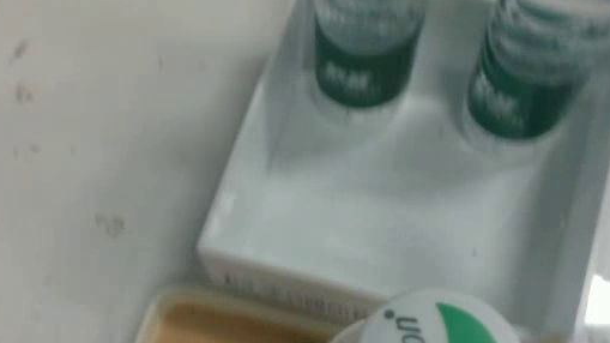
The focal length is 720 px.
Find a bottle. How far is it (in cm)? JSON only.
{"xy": [553, 25], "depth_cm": 35.2}
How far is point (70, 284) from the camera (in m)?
0.465
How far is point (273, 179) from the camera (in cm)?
47.5
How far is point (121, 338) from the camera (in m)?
0.450
